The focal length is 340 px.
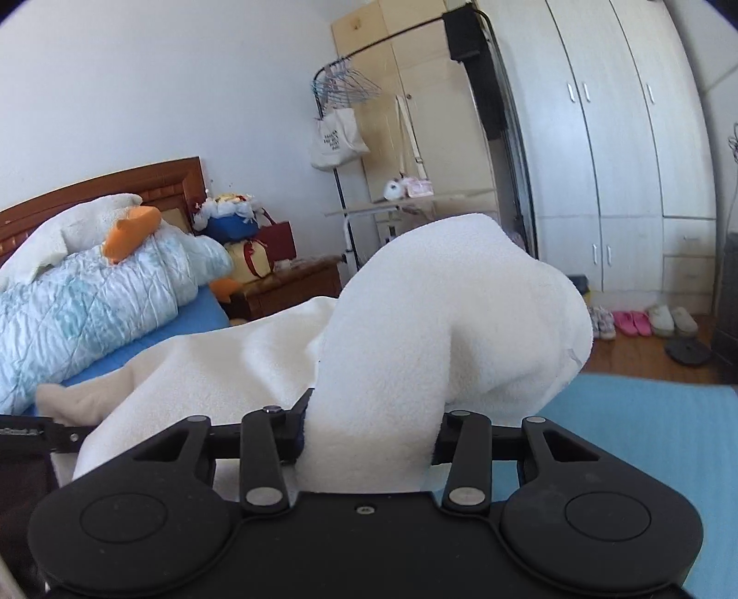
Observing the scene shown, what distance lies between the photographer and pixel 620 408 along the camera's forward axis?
1.106 ft

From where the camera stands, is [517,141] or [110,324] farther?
[517,141]

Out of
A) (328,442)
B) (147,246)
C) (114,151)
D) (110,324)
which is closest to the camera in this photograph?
(328,442)

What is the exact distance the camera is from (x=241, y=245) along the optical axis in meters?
1.17

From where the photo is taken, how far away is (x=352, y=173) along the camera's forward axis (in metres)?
1.93

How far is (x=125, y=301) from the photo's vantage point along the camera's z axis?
0.50 m

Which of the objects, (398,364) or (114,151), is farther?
(114,151)

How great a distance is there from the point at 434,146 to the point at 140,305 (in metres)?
1.67

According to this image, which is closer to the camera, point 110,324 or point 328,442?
point 328,442

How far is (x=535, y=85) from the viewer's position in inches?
46.01

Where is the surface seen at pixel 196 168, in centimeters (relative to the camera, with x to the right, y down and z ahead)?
(-66.7, -61.1, 116.9)

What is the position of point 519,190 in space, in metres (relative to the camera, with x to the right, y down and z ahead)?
(0.761, -0.637, 1.477)

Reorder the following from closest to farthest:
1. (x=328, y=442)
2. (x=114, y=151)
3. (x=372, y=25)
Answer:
(x=328, y=442)
(x=114, y=151)
(x=372, y=25)

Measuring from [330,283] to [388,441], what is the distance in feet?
4.09

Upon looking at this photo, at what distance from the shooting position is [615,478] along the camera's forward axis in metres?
0.05

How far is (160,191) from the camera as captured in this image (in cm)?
108.1

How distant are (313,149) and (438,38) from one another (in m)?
0.95

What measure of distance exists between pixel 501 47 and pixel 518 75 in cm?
17.4

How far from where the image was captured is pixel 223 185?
4.274ft

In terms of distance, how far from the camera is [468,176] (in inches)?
64.46

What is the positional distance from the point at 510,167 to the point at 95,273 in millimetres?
1712

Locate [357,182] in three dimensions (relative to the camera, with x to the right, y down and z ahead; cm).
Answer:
(-3.5, -83.4, 196.1)

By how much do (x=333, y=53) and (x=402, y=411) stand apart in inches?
92.86
